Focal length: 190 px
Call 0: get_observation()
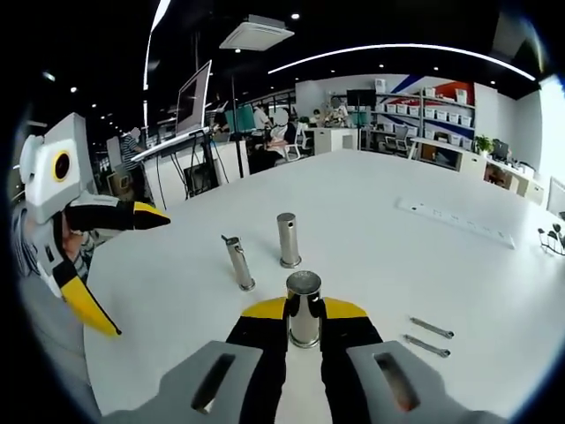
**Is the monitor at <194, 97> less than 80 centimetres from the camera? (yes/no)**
Yes

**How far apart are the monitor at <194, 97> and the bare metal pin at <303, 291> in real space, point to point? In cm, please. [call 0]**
69.8

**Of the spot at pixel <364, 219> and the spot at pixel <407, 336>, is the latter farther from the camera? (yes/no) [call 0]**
No

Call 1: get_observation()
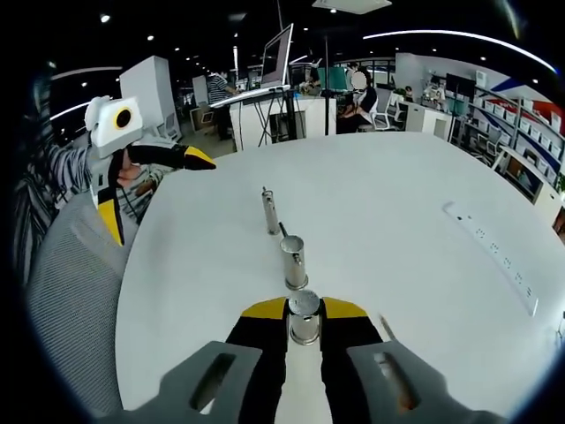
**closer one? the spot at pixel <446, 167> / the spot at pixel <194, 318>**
spot at pixel <194, 318>

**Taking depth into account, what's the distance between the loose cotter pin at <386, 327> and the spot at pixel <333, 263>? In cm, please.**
9.8

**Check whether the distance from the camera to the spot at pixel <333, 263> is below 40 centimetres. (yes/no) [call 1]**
Yes

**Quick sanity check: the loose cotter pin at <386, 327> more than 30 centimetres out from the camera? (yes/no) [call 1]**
No

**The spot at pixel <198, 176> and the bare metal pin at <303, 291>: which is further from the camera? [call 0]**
spot at pixel <198, 176>

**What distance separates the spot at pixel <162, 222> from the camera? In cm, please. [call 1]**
29.3

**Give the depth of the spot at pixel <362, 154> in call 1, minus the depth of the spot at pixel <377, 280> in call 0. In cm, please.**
27.4

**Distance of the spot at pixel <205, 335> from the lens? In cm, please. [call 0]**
13.4

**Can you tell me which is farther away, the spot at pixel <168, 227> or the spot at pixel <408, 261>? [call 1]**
spot at pixel <168, 227>

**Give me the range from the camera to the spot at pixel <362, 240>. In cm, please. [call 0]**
25.1

